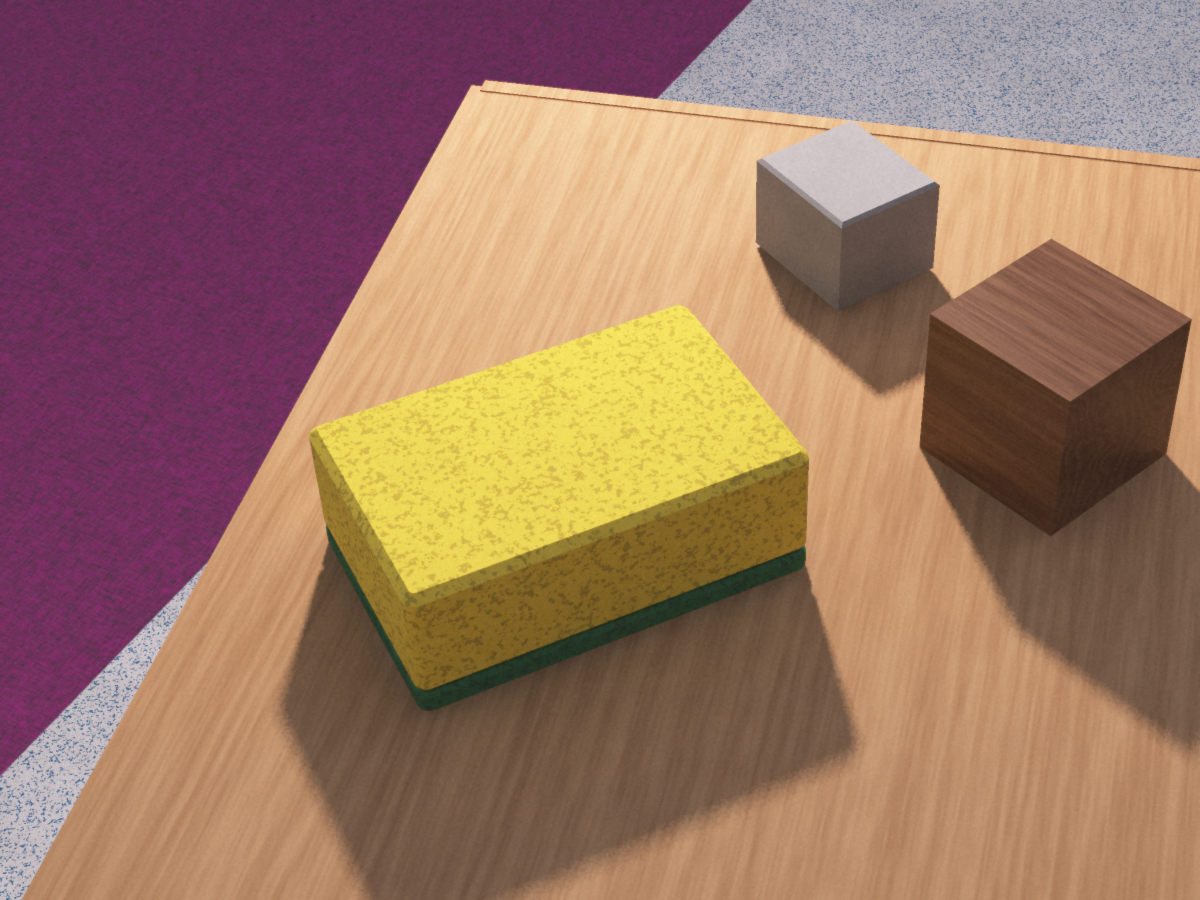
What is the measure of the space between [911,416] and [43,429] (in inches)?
78.57

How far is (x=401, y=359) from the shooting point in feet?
1.77

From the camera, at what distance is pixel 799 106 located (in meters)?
1.53

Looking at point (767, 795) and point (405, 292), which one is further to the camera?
point (405, 292)

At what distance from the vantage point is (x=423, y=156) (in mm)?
2747

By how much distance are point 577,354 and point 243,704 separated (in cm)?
10.9

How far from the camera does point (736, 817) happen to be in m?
0.43

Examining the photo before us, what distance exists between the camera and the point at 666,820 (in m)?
0.43

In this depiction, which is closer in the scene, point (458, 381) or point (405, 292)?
point (458, 381)

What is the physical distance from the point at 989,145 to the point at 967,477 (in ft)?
0.46

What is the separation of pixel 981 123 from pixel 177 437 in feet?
3.81

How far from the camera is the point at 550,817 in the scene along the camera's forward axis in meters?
0.43

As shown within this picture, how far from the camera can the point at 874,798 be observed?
0.43m

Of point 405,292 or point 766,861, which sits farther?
point 405,292

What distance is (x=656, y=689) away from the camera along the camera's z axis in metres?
0.45

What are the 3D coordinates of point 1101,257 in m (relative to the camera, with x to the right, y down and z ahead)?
(0.133, -0.051, 0.558)

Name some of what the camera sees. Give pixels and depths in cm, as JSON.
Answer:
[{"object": "block", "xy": [846, 214], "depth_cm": 52.8}]

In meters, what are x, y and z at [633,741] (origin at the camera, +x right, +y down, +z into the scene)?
(0.007, 0.062, 0.443)
